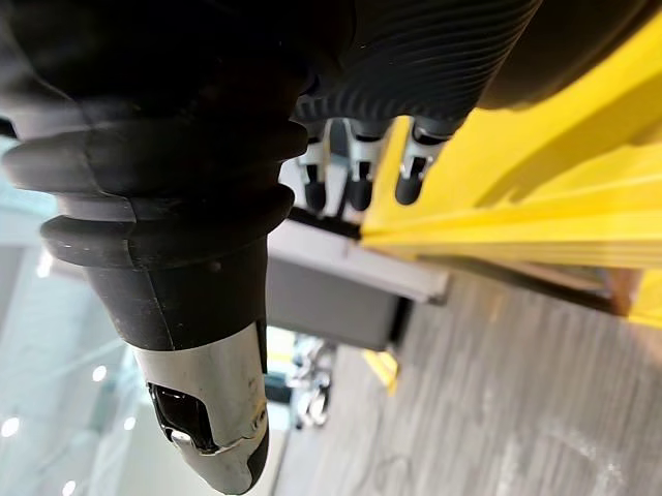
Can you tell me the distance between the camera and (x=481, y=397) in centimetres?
101.6

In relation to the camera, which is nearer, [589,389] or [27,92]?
[27,92]

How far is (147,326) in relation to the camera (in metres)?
0.067

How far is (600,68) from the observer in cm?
12.3

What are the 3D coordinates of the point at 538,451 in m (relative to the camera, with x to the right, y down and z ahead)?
(0.552, 0.492, 0.790)

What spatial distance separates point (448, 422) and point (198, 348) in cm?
129.8

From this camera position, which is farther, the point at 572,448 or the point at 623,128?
the point at 572,448

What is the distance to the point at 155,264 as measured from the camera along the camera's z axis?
0.186ft

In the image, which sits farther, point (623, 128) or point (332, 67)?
point (623, 128)

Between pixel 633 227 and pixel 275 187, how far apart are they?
0.114m

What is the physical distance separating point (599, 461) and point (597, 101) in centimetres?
87.5

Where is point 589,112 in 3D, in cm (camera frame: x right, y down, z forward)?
(10.8, -6.0, 12.5)

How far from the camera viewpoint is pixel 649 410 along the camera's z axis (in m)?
0.592

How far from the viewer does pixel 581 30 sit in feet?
0.400

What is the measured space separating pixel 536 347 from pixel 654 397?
285 mm

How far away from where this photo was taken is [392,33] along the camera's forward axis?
64mm

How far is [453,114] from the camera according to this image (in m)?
0.094

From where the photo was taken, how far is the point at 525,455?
0.819 metres

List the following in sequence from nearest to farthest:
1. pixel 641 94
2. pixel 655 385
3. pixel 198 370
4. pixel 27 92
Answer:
pixel 27 92 < pixel 198 370 < pixel 641 94 < pixel 655 385

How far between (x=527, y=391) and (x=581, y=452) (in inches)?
7.33

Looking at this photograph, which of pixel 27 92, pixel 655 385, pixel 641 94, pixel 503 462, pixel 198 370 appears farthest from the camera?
pixel 503 462

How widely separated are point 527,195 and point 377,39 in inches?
4.91

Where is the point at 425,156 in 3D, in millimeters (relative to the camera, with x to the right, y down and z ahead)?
(43, -43, 131)
